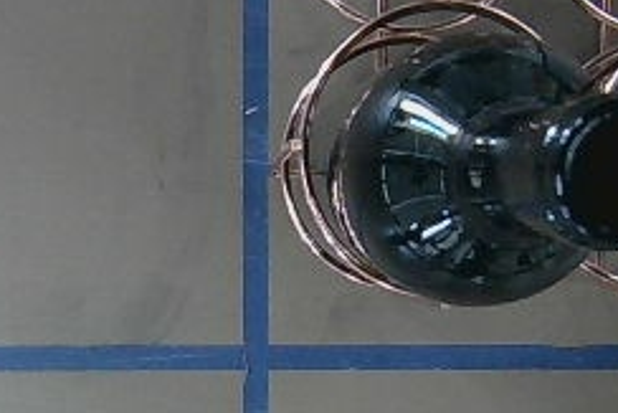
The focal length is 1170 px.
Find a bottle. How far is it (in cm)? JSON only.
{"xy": [479, 171], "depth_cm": 26.9}
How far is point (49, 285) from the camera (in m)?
0.46
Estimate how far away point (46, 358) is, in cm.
46.3
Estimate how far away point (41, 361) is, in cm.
46.3
